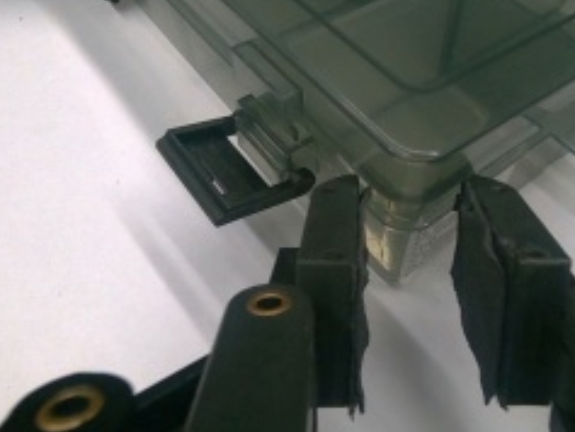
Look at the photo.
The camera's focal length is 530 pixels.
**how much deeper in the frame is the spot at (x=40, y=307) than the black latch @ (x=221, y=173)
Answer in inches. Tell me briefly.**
The spot at (x=40, y=307) sits 1.0 inches further back.

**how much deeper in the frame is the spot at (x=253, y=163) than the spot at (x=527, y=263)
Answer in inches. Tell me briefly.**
The spot at (x=253, y=163) sits 1.5 inches further back.

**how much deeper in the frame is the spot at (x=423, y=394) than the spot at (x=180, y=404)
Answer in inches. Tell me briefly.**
The spot at (x=423, y=394) sits 2.1 inches further back.

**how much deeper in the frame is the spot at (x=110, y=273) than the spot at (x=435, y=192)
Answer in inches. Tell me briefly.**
The spot at (x=110, y=273) sits 2.2 inches further back.

